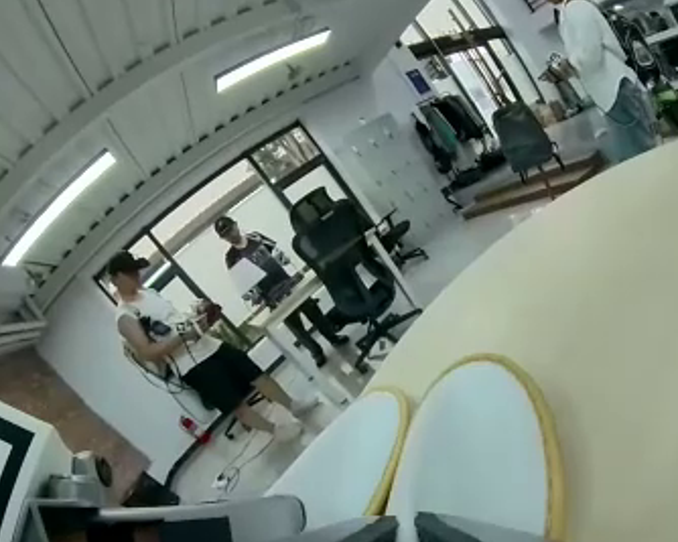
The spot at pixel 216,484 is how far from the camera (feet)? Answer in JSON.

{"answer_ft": 7.8}

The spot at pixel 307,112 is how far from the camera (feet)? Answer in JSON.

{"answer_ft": 15.7}

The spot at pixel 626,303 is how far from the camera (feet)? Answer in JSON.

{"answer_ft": 0.6}

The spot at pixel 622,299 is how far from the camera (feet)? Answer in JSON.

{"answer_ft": 0.6}

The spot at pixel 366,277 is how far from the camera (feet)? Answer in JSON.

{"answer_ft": 6.7}

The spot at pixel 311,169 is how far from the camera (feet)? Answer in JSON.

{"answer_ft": 16.0}

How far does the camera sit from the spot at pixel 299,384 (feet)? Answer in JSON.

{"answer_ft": 9.8}

